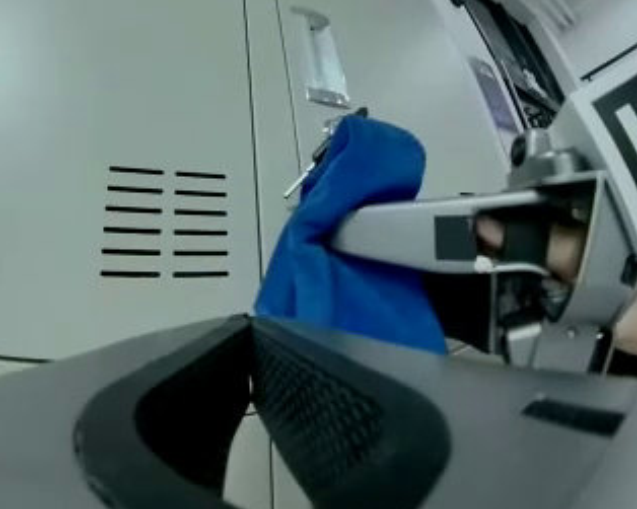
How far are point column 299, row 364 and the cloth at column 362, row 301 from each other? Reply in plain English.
7.6 centimeters or so.
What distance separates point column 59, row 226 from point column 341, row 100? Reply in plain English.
About 21.2 centimeters.
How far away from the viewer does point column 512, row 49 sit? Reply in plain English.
366.7 centimeters.
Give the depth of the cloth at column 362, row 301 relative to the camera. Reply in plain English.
The cloth at column 362, row 301 sits about 16.3 centimeters away.
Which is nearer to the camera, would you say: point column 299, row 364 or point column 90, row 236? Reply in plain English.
Point column 299, row 364, by the look of it.
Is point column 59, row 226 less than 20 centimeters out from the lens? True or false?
True.
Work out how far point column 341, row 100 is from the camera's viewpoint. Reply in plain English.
Depth: 22.3 centimeters.
